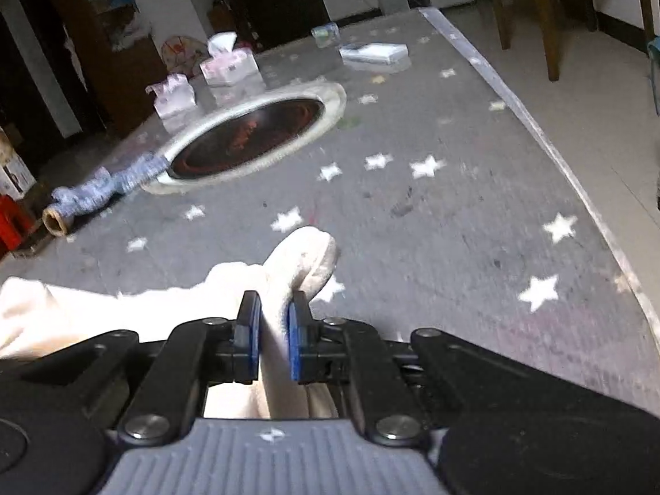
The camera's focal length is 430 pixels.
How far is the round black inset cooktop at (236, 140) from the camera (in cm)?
60.5
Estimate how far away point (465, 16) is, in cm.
346.5
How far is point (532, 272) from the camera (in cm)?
20.6
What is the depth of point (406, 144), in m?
0.388
